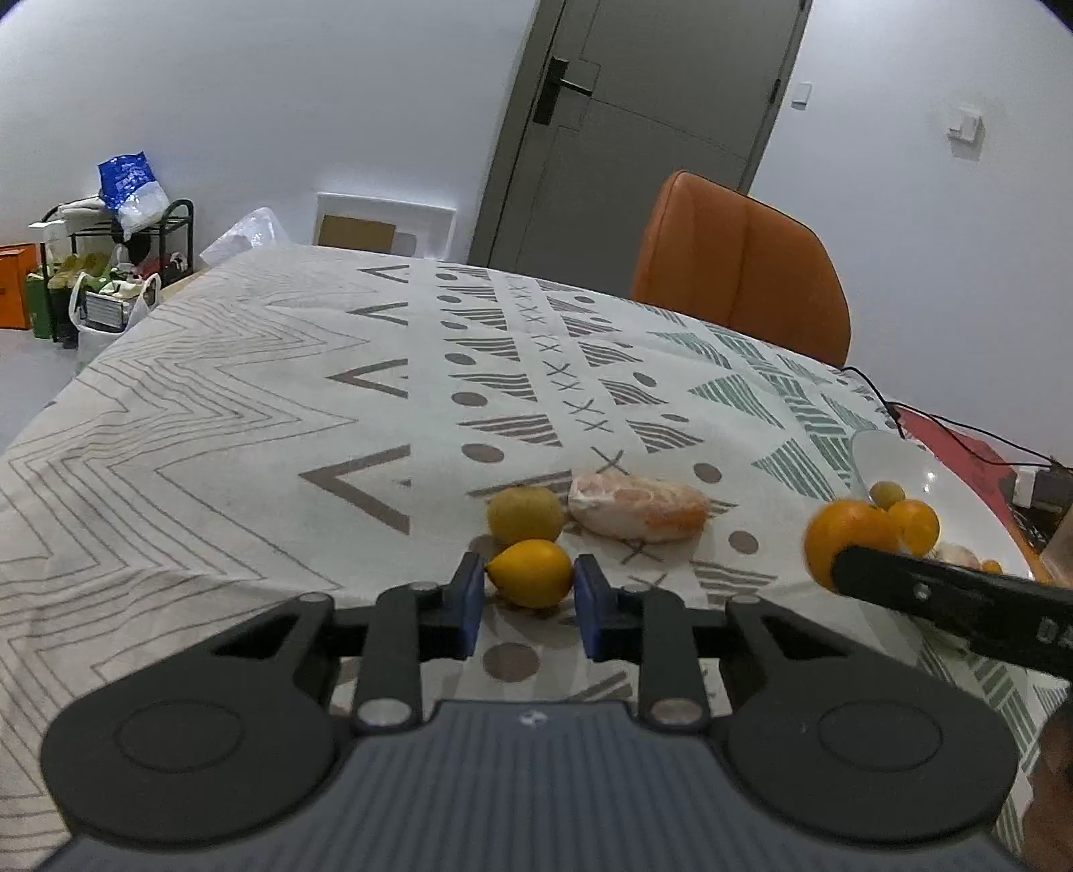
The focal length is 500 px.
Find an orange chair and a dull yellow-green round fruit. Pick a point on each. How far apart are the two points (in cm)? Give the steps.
Orange chair: pixel (738, 267), depth ≈ 72.8 cm
Dull yellow-green round fruit: pixel (524, 514), depth ≈ 17.4 cm
Difference across the image ≈ 46.3 cm
Depth difference = 72.8 − 17.4 = 55.4 cm
Distance = √(difference across the image² + depth difference²) = √(46.3² + 55.4²) = 72.2 cm
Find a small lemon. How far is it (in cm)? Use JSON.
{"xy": [530, 572], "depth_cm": 15.3}
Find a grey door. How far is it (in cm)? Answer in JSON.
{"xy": [643, 127], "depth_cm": 133.0}
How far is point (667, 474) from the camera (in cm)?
24.3
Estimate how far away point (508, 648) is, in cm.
15.0
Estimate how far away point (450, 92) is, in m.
1.204
